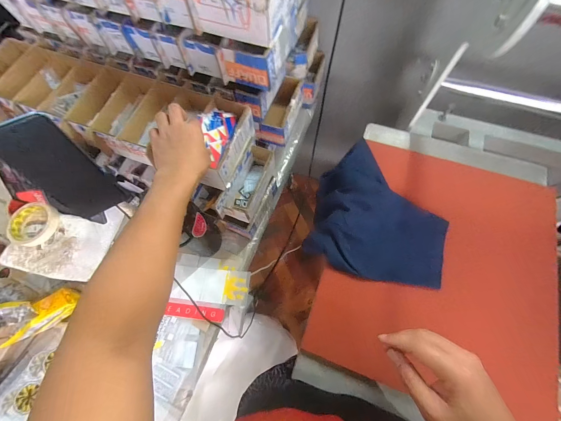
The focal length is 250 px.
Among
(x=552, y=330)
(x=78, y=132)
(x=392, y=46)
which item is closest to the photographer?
(x=552, y=330)

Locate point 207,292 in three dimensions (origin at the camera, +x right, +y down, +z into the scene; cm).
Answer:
(-17.4, 19.5, 58.7)

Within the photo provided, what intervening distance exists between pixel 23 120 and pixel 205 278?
1.407ft

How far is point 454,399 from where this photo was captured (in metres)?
0.23

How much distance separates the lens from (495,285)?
46.4 cm

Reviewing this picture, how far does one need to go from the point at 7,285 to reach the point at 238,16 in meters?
0.79

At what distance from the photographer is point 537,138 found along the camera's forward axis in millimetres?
696

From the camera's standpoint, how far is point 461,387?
23.1 centimetres

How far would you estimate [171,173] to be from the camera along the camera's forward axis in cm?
33.9

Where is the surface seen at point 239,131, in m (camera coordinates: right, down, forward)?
(-0.078, -0.149, 0.465)

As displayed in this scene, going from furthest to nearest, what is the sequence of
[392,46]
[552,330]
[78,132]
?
1. [392,46]
2. [78,132]
3. [552,330]

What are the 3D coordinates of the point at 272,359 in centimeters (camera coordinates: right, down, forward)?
(-3.1, 54.9, 90.2)

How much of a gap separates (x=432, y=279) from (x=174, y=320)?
1.811 ft

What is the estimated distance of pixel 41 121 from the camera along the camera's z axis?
29.4 cm

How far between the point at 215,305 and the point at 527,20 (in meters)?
0.67

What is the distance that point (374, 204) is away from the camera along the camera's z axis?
19.36 inches

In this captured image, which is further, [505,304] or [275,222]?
[275,222]

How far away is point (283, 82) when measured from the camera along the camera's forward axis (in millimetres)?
602

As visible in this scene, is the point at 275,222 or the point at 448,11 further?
the point at 275,222

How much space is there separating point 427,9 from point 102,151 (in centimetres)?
82.0

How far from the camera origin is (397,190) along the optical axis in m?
0.54

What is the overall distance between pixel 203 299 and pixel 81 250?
11.65 inches

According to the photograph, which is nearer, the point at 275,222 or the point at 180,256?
the point at 180,256
